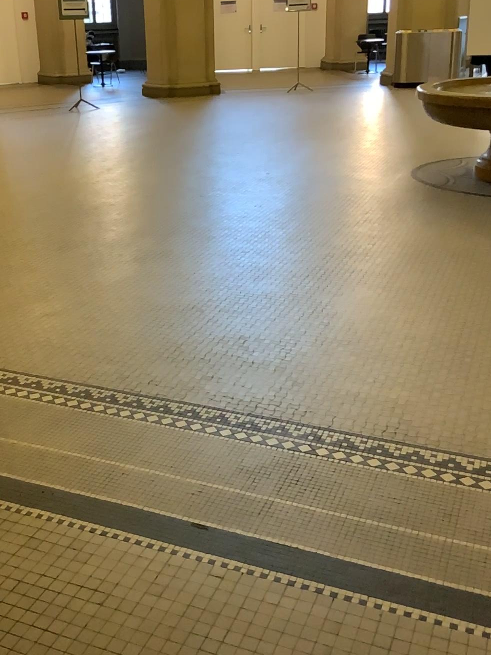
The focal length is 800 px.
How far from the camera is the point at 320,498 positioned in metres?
2.68

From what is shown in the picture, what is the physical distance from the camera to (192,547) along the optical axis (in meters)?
2.44

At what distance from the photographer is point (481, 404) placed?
3.25 meters

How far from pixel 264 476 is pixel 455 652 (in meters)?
0.92

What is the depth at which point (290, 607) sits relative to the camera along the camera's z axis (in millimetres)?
2211

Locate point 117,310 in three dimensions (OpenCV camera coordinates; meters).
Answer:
(-0.68, -0.09, 4.24)

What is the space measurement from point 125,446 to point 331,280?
6.62ft

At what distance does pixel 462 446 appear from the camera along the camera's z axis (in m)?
2.97

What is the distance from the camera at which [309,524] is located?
2.55 m

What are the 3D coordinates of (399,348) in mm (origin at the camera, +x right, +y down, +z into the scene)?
(712, 95, 3779)

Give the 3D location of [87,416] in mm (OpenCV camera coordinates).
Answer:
(-634, 355, 3206)

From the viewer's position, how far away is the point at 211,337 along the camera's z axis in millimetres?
3922

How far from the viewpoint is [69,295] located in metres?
4.44

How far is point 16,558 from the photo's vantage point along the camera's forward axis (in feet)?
7.82

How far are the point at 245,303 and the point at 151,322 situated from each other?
54 cm
